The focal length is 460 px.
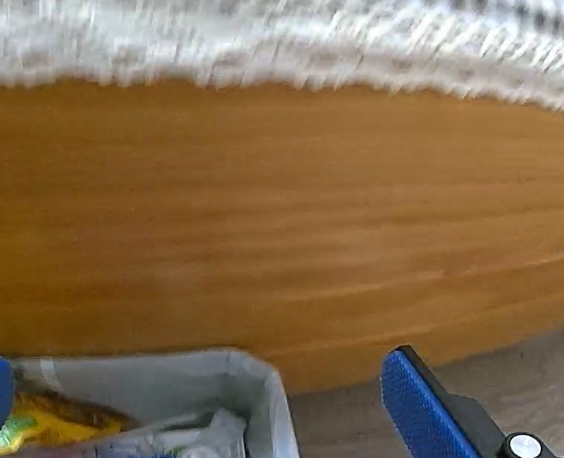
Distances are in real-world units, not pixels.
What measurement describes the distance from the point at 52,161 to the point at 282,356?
9.24 inches

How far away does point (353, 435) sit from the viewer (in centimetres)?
47.1

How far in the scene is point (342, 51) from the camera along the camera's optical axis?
15.1cm

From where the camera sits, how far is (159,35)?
0.433 ft

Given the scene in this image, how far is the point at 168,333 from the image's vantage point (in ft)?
0.890

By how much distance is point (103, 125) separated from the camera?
15.1 centimetres

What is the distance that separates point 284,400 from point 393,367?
19.3 cm

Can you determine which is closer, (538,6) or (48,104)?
(48,104)

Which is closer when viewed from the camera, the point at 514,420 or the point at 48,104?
the point at 48,104

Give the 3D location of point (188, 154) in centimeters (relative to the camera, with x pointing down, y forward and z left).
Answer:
(-2.8, 17.1, 3.5)

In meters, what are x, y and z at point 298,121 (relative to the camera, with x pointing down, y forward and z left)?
(-0.040, 0.171, -0.007)

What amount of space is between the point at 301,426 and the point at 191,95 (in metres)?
0.409

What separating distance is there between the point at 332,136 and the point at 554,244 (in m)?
0.239

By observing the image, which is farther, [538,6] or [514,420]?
[514,420]

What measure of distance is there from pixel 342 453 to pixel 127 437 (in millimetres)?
255

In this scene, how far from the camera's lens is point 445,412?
0.088 m

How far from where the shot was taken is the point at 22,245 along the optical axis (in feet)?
0.606

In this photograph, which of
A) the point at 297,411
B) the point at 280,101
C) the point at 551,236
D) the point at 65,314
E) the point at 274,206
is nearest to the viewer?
the point at 280,101

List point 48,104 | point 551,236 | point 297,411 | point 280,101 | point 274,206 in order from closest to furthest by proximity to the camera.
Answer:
point 48,104 → point 280,101 → point 274,206 → point 551,236 → point 297,411

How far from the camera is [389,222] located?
0.236m

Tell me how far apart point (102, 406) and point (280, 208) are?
0.698ft

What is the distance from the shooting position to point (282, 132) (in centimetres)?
17.4

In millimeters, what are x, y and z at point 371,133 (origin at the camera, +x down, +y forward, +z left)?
(-39, 185, -38)
